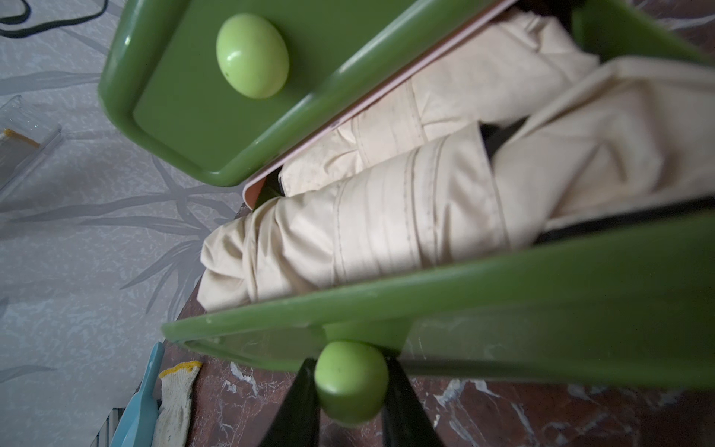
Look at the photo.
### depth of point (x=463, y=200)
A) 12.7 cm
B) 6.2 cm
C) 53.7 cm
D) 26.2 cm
B

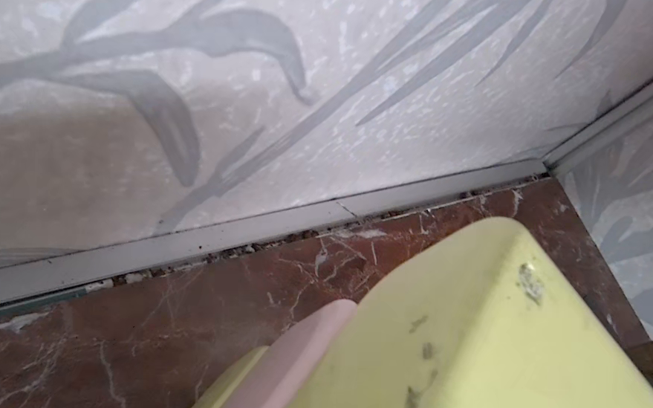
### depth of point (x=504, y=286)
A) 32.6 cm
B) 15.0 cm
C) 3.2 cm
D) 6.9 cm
B

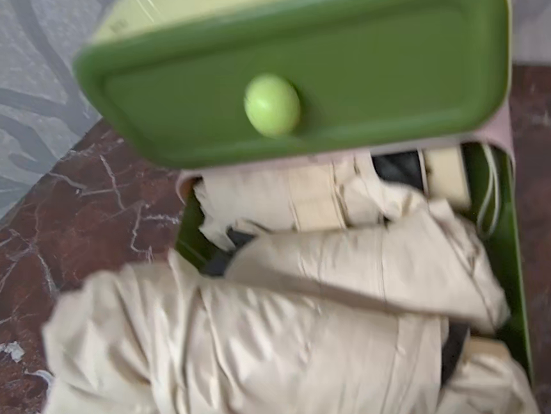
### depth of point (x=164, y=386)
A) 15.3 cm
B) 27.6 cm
A

